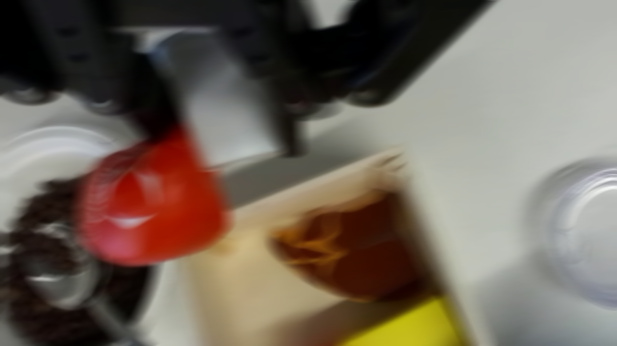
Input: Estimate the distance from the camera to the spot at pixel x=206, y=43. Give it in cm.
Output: From the lens, the spot at pixel x=206, y=43 is about 14 centimetres away.
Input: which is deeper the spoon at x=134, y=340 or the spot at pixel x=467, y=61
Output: Measured from the camera, the farther of the spoon at x=134, y=340 and the spot at pixel x=467, y=61 is the spot at pixel x=467, y=61.
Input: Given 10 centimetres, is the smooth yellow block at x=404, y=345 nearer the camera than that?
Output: no
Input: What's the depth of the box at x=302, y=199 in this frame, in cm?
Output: The camera is separated from the box at x=302, y=199 by 24 centimetres.
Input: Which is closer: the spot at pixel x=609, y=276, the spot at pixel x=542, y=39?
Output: Of the spot at pixel x=542, y=39 and the spot at pixel x=609, y=276, the one nearer the lens is the spot at pixel x=609, y=276.
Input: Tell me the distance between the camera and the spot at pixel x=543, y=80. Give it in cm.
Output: The range from the camera to the spot at pixel x=543, y=80 is 28 centimetres.
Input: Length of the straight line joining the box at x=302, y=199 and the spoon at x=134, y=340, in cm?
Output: distance from the box at x=302, y=199 to the spoon at x=134, y=340 is roughly 11 centimetres
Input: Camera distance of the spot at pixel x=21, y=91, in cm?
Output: Seen from the camera, the spot at pixel x=21, y=91 lies at a depth of 12 centimetres.
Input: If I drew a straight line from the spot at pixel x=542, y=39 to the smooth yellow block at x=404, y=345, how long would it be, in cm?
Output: A string stretched from the spot at pixel x=542, y=39 to the smooth yellow block at x=404, y=345 would measure 21 centimetres.
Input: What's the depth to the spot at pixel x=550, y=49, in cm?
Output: The spot at pixel x=550, y=49 is at a depth of 28 centimetres.
